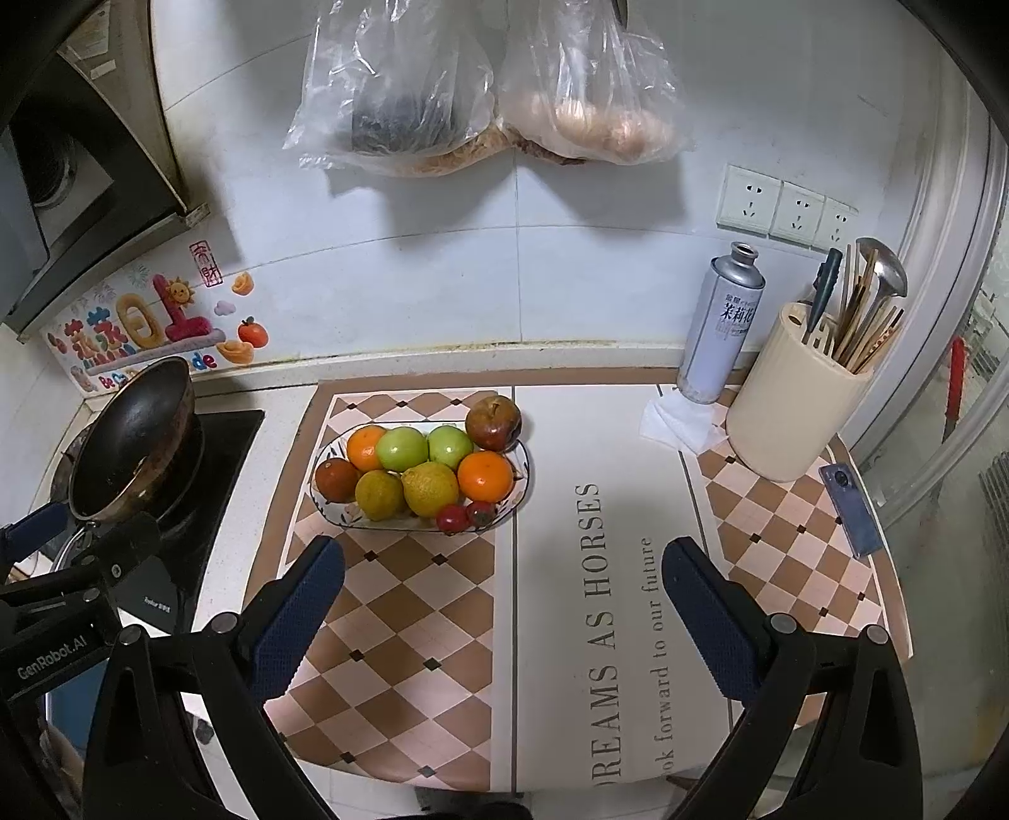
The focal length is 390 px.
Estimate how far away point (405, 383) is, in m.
0.59
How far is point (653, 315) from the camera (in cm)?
52.1
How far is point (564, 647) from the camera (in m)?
0.34
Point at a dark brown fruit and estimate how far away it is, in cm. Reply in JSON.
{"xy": [495, 419], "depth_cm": 42.7}
